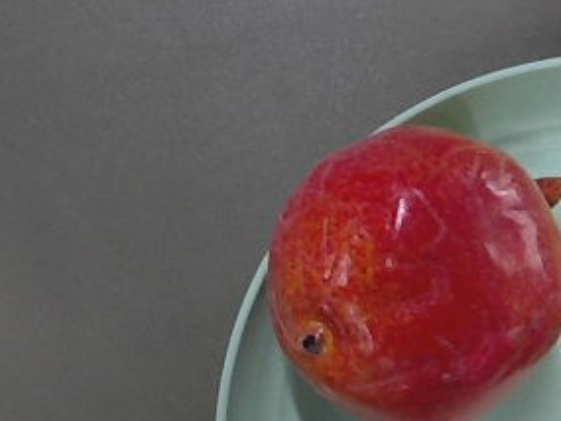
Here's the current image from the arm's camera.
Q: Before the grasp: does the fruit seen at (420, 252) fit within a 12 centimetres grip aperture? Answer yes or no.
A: yes
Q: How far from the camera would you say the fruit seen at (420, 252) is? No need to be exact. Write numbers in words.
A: twenty-one centimetres
